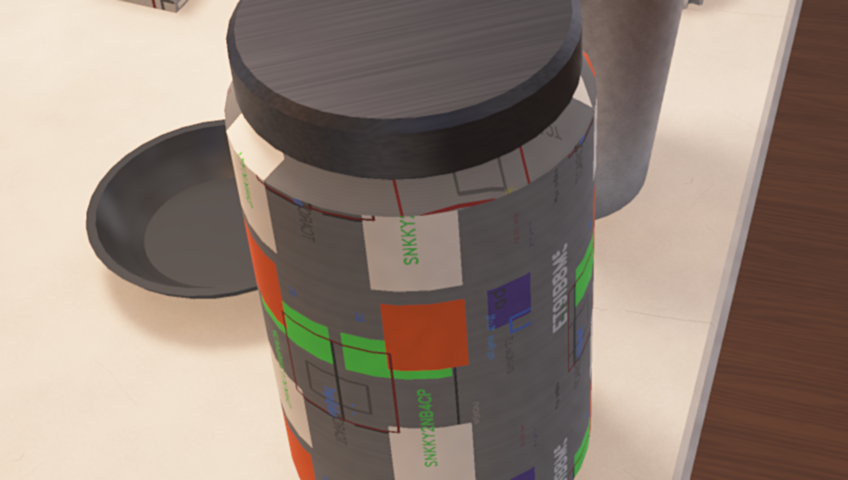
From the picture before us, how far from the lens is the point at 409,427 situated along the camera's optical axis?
330 millimetres

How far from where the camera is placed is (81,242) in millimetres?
458

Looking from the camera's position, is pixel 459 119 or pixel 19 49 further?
pixel 19 49

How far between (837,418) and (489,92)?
128.5cm

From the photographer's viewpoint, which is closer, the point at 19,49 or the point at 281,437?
the point at 281,437

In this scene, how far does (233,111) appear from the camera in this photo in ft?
1.02

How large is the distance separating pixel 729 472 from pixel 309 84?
1228 mm

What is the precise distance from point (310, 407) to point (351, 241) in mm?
63

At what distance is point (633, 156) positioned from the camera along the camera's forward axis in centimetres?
43.8

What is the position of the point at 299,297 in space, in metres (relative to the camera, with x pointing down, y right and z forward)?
(0.012, -0.026, 0.315)

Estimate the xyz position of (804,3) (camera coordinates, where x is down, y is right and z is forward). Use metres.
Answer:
(-0.317, 0.510, 2.001)

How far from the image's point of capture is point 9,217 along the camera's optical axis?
46.9 cm

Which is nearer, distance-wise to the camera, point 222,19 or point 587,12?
point 587,12

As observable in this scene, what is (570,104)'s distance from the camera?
302 millimetres

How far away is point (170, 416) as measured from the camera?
40.4 centimetres

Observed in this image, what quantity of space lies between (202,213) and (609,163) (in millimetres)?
125

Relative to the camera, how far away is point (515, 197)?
29.1cm

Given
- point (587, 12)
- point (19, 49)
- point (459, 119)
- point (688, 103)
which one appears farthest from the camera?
point (19, 49)

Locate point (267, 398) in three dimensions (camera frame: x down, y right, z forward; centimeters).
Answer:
(4.3, -4.3, 40.7)

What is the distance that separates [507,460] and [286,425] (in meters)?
0.06

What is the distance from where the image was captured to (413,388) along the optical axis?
32.1 cm

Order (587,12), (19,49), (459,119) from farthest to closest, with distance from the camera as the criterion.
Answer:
(19,49)
(587,12)
(459,119)

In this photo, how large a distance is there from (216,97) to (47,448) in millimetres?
153
